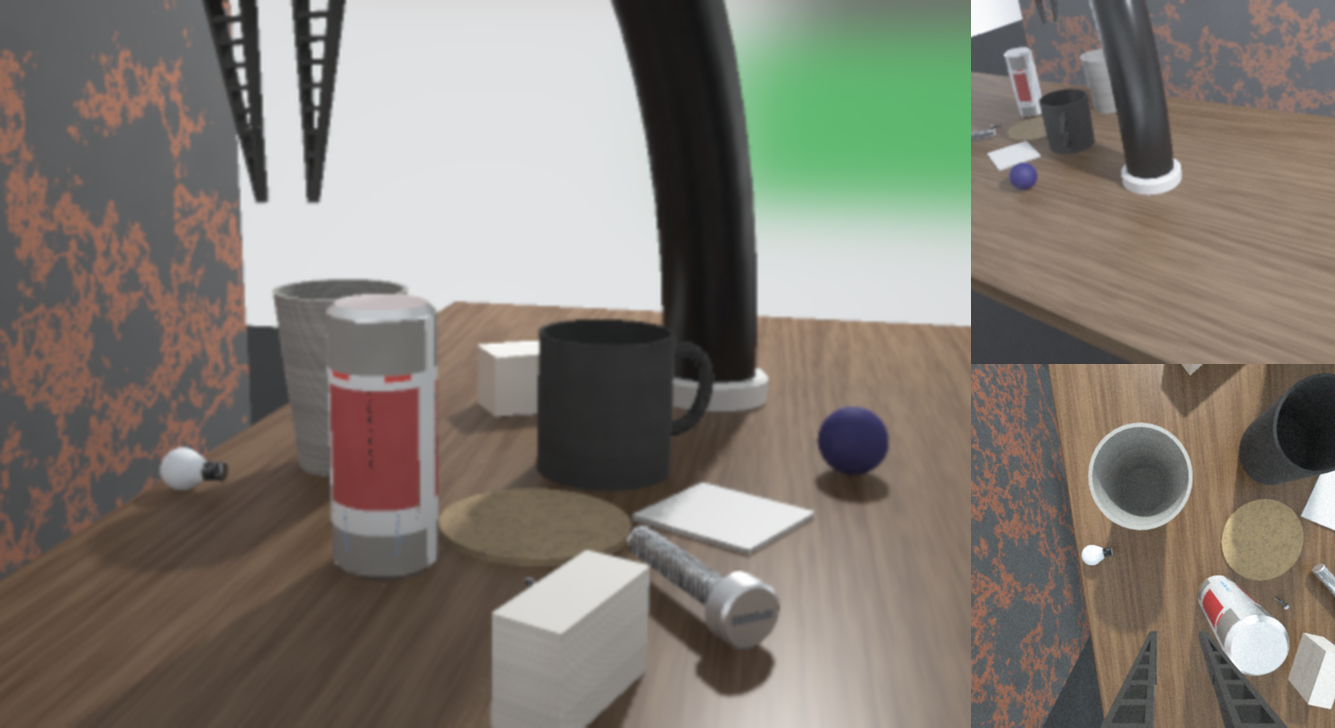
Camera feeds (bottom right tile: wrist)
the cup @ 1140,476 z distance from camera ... 307 mm
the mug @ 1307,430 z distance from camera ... 292 mm
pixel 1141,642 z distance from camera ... 341 mm
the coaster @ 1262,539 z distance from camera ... 317 mm
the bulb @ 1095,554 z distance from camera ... 301 mm
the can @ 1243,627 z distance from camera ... 196 mm
